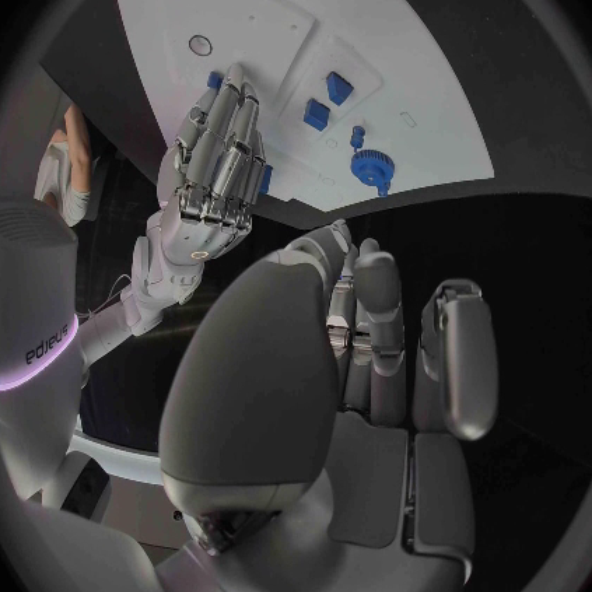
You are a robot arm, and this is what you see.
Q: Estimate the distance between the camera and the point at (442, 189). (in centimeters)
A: 20.8cm or so.
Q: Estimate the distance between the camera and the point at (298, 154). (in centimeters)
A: 25.2cm or so.
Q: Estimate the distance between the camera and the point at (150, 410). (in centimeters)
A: 113.6cm or so.
